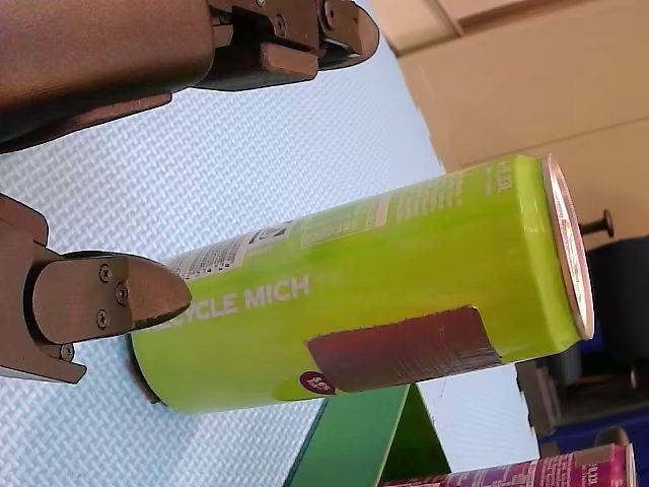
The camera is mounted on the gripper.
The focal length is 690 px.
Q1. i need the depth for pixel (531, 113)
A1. 241.8 centimeters

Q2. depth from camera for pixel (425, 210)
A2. 17.5 centimeters

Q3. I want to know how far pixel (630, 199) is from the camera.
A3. 235.7 centimeters

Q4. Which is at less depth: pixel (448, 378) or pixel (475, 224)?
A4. Pixel (475, 224)

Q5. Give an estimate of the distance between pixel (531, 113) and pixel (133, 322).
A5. 258.8 centimeters

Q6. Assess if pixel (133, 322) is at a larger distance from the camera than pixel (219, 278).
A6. No

